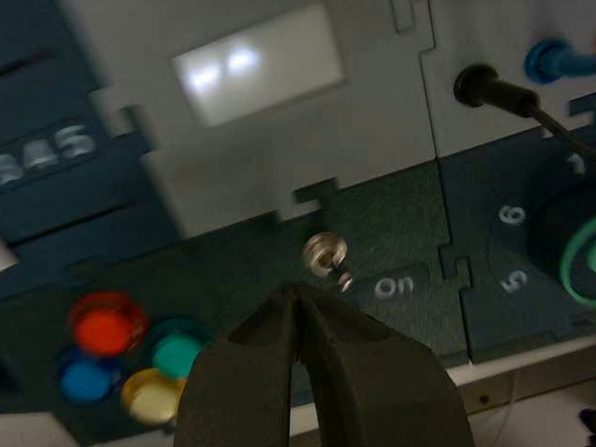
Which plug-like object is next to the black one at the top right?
The blue one
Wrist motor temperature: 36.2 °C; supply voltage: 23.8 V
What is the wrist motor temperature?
36.2 °C
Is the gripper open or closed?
The gripper looks closed, with its two dark fingers together.
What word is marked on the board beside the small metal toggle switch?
The word "On" is marked in light letters beside it.
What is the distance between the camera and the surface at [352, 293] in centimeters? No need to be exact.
17 centimeters
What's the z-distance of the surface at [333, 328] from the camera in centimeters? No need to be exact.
10 centimeters
